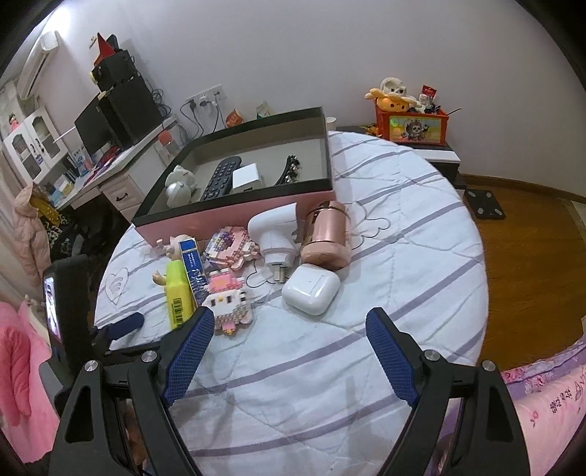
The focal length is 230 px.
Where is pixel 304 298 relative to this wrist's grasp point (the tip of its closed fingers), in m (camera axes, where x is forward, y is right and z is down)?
(0.053, 0.011, 0.002)

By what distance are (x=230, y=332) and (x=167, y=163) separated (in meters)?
1.228

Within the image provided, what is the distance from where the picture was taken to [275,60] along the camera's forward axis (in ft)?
2.689

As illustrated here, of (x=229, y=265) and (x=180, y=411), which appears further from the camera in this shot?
(x=229, y=265)

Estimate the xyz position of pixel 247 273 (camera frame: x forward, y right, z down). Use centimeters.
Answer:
(23.4, -4.4, 2.3)

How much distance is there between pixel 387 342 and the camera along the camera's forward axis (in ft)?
0.283

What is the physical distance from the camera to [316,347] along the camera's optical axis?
16.8 centimetres

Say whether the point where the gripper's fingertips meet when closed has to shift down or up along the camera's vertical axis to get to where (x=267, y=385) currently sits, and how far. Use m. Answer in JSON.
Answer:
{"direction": "down", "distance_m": 0.070}

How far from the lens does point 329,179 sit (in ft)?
0.665

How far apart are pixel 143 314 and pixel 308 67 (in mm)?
1182

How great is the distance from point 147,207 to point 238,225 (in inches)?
7.00

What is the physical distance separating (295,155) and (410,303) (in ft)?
0.853

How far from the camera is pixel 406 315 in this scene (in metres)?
0.163

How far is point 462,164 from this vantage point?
3.419 feet

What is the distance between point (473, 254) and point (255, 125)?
0.401 meters

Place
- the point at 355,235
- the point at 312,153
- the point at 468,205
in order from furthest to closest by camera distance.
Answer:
the point at 468,205 → the point at 312,153 → the point at 355,235

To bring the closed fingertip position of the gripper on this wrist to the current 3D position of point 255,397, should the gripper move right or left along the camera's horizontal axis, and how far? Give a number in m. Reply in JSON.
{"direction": "left", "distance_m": 0.027}

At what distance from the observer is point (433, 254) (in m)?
0.187

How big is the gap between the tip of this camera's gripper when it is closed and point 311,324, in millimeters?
61

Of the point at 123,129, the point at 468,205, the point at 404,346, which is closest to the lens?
the point at 404,346

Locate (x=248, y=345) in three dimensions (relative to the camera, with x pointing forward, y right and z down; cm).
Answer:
(18.3, -3.5, 8.2)

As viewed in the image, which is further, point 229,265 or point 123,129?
point 123,129

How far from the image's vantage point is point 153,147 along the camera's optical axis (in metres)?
0.974

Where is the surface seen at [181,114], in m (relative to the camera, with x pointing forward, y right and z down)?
(1.082, -0.658, -0.835)

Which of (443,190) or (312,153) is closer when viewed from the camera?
(443,190)

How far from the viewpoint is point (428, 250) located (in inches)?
7.50

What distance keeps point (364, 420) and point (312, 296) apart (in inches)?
4.29
